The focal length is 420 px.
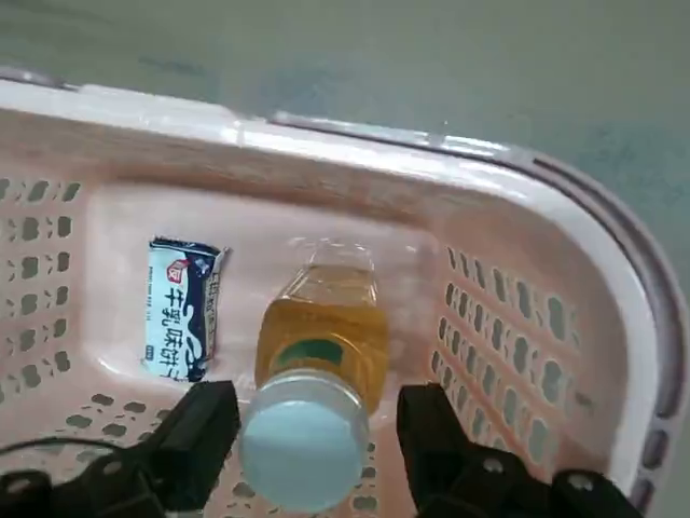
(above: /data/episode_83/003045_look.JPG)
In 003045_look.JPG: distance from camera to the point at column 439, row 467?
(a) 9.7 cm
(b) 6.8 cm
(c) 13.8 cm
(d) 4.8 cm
(a) 9.7 cm
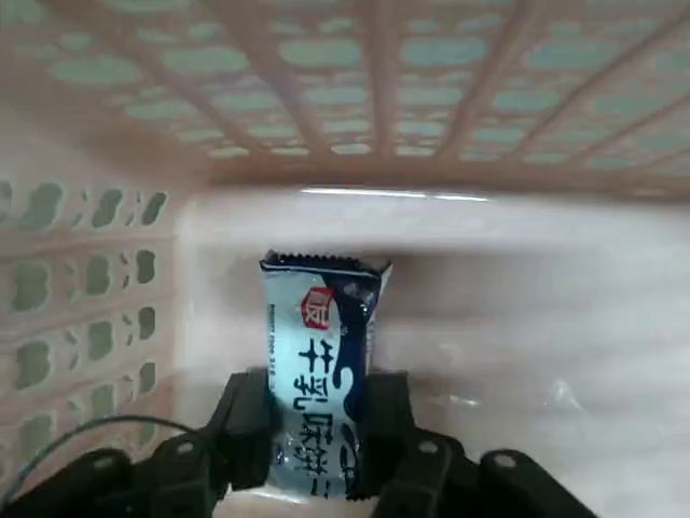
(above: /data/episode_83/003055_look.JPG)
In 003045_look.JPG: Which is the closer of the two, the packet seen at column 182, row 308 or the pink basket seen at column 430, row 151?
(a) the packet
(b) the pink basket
(b) the pink basket
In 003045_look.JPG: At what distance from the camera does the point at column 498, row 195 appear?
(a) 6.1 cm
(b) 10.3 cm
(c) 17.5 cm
(b) 10.3 cm
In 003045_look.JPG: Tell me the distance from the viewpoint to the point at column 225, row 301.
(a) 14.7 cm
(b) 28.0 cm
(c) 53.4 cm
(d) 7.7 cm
(b) 28.0 cm
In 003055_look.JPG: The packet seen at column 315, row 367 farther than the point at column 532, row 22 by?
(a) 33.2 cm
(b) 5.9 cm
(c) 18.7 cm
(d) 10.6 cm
(b) 5.9 cm
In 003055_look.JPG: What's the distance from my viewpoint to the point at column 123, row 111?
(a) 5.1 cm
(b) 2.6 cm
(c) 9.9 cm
(c) 9.9 cm
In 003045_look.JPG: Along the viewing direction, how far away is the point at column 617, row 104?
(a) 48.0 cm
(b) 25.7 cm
(b) 25.7 cm
